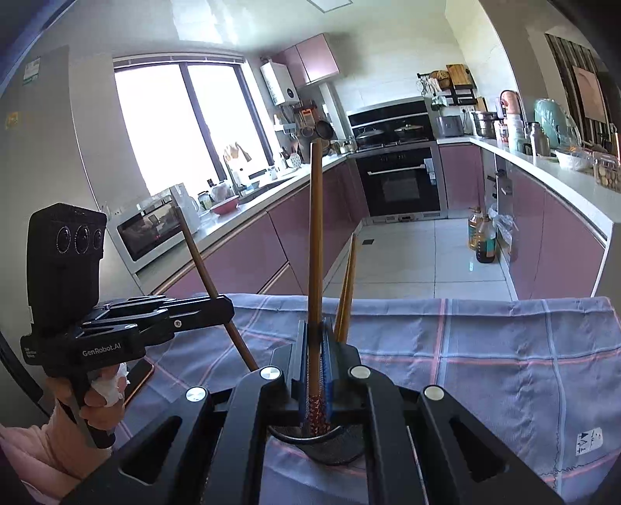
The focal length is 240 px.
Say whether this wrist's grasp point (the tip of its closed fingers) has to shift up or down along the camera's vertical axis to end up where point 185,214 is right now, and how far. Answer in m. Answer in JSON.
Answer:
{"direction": "up", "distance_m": 0.280}

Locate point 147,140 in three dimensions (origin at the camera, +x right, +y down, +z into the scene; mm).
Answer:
(-1071, -836, 1109)

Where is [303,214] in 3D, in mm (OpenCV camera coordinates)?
(-53, -352, 1504)

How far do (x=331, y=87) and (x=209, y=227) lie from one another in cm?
235.9

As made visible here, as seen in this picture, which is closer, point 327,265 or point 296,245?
point 296,245

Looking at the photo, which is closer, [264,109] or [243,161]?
[243,161]

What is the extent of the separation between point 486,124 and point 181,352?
217.4 centimetres

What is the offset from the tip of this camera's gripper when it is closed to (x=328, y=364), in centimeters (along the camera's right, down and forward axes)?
(0.5, -0.1, -4.4)

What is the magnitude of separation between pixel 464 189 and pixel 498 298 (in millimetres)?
1207

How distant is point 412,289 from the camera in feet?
4.715

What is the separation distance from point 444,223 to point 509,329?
2117 mm

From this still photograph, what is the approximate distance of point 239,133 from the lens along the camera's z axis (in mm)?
1861

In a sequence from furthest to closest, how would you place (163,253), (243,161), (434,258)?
1. (434,258)
2. (243,161)
3. (163,253)

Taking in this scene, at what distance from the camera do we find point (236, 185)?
1.601 metres

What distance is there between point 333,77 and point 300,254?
7.199 feet

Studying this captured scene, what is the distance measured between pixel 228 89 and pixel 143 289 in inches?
81.58

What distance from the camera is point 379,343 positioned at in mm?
296

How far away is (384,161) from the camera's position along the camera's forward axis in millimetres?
2011

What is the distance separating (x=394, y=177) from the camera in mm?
2059

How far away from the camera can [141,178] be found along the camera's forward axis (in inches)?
41.11

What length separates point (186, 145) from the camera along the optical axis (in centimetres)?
139.4

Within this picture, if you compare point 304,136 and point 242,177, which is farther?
point 304,136

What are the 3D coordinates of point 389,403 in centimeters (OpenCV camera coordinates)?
(2.4, 4.1, 6.2)

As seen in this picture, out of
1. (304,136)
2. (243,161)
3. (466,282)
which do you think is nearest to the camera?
(466,282)

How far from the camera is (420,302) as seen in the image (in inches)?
12.43

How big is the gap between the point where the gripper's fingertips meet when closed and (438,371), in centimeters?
18.7

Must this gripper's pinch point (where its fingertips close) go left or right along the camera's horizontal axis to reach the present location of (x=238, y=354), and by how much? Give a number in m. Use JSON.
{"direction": "left", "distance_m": 0.123}
